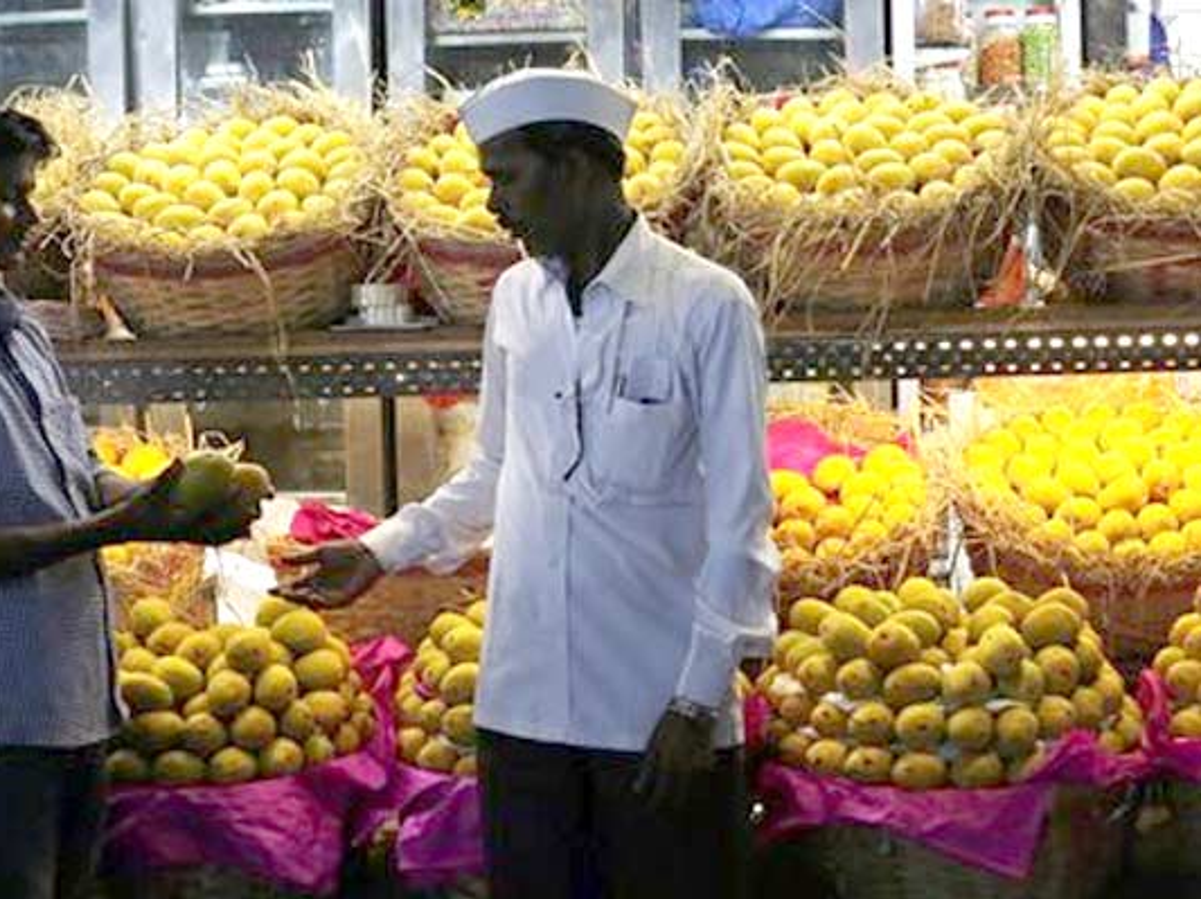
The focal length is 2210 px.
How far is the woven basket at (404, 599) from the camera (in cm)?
394.3
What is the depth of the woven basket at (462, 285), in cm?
354.5
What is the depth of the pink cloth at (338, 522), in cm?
390.4
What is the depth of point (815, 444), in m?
4.035
